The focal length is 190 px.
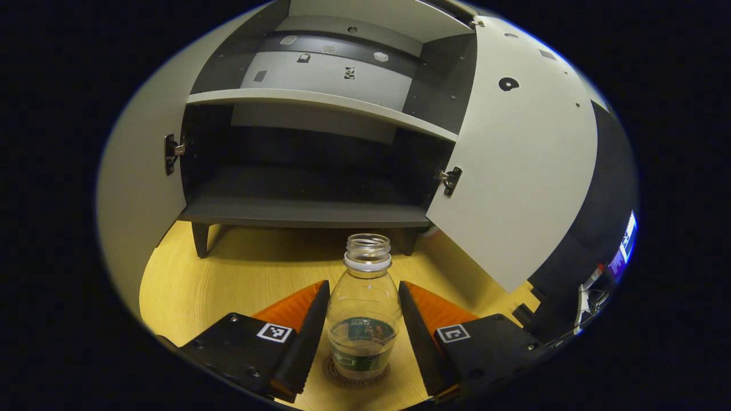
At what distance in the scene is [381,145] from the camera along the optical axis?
1.656 feet

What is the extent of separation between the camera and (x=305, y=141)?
0.44 meters

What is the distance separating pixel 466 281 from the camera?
356 millimetres

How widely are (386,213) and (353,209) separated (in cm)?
5.9

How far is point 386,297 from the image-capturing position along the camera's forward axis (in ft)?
0.38

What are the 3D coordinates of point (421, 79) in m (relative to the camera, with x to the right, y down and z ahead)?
(0.161, -0.417, 0.380)

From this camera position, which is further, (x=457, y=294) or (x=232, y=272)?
(x=457, y=294)

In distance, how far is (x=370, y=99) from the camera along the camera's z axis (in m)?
0.43

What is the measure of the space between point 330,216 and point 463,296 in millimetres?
338

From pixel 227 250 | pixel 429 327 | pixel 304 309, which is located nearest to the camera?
pixel 429 327

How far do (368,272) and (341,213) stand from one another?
187 mm

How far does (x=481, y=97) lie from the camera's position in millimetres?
219

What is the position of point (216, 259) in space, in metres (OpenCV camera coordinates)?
(-0.288, 0.113, 0.251)

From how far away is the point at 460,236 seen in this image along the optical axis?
26.5 cm

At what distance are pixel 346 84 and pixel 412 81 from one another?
205 millimetres

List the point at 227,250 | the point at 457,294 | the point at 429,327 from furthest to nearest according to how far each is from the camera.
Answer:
1. the point at 457,294
2. the point at 227,250
3. the point at 429,327

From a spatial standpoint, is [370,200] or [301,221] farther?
[370,200]

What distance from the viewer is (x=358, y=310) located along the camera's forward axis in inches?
4.22

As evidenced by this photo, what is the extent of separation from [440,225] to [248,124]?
1.727 ft

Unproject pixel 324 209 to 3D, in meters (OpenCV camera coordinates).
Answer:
(-0.066, 0.004, 0.294)

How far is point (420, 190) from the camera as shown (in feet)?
1.25

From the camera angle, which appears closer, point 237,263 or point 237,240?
point 237,263

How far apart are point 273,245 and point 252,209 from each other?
0.418 feet
